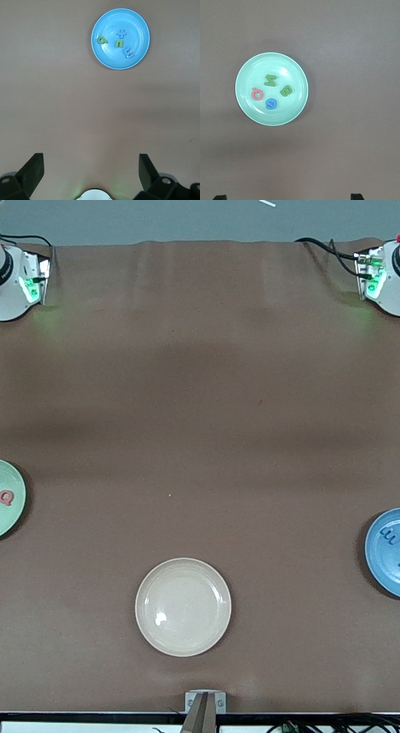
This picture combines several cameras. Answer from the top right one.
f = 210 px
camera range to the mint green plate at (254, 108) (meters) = 0.593
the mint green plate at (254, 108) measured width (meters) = 0.199
